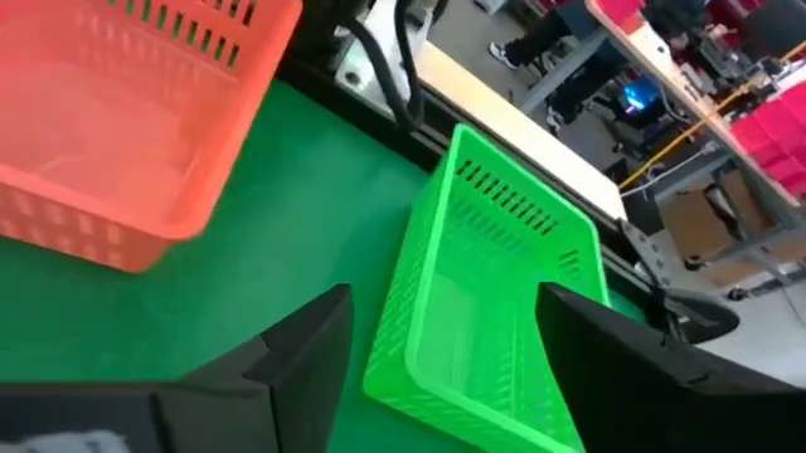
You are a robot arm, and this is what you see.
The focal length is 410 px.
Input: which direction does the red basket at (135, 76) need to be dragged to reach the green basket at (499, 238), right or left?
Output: Right.
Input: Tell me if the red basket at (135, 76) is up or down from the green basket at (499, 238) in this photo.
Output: Up.
